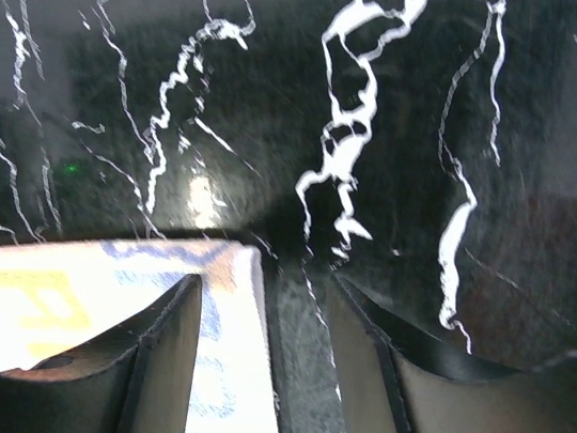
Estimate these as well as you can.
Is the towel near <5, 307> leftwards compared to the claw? Yes
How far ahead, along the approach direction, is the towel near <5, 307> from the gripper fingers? 0.5 in in the pointing direction.
